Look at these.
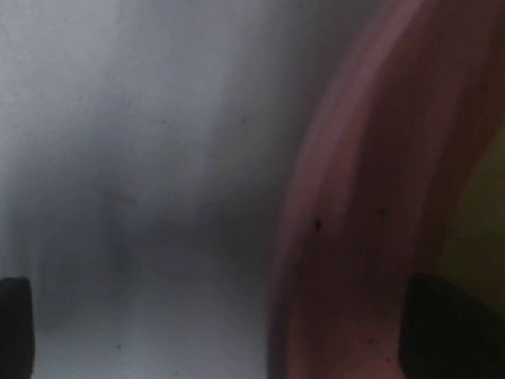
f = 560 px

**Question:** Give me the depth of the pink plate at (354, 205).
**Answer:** 12.1 cm

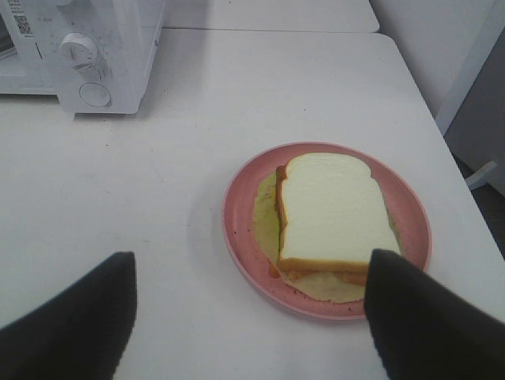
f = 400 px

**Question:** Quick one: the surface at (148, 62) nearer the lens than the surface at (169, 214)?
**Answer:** No

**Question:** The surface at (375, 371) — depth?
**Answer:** 33.8 cm

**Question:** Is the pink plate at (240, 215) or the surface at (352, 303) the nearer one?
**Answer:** The surface at (352, 303)

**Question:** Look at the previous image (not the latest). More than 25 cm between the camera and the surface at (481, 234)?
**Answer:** No

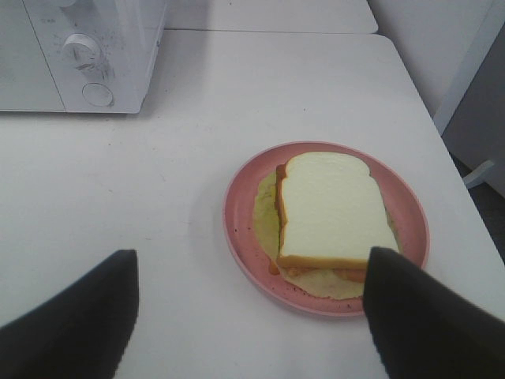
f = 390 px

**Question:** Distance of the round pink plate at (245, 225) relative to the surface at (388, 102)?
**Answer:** 30.1 cm

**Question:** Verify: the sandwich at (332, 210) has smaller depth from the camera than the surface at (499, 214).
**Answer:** Yes

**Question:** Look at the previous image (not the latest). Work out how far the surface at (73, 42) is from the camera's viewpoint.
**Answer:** 41.3 cm

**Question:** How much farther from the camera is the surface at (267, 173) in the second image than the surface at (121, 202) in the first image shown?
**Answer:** 32.3 cm

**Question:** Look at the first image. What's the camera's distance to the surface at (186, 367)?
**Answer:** 13.9 cm

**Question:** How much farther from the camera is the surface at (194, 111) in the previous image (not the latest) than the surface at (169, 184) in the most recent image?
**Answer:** 8.4 cm

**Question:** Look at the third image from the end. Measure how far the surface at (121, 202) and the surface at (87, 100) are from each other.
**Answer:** 2.4 cm

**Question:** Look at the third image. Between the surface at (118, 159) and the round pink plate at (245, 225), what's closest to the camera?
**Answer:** The round pink plate at (245, 225)

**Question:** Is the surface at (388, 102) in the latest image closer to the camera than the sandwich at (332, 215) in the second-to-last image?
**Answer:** No

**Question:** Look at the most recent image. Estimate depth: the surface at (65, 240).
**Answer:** 40.5 cm

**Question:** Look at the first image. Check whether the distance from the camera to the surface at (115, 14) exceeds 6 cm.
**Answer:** Yes

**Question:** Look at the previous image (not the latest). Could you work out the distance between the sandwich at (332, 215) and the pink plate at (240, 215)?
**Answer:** 9.9 cm

